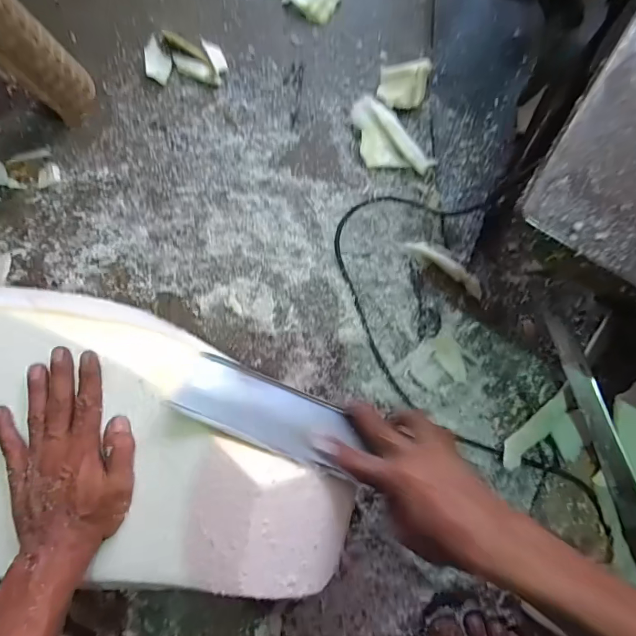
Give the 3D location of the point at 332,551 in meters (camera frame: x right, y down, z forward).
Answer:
(0.013, 0.209, 0.370)

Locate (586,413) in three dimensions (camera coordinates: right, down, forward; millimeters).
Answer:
(302, 107, 465)

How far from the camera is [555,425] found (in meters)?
0.483

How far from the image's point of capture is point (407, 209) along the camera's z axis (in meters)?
0.522

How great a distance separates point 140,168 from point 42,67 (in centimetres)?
13.8

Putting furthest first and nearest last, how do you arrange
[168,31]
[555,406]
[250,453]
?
[168,31]
[555,406]
[250,453]

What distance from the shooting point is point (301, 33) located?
553mm

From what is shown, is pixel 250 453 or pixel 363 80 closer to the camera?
pixel 250 453

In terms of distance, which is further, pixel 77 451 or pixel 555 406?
pixel 555 406

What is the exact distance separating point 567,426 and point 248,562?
1.264 feet

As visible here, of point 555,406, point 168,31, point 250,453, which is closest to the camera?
point 250,453

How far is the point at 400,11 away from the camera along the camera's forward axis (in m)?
0.558

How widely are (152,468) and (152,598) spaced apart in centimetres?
21.7

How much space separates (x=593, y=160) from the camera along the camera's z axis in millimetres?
279

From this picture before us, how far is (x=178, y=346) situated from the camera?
1.377 ft

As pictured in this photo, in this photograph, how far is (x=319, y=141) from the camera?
0.537m

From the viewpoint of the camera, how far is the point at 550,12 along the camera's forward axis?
539 millimetres

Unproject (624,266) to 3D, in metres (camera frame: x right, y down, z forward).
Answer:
(0.200, -0.034, 0.271)

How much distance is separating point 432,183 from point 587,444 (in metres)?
0.358

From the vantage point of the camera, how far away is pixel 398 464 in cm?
33.2

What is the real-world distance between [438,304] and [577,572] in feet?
0.970

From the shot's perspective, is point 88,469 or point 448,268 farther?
point 448,268

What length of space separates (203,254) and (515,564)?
439 mm
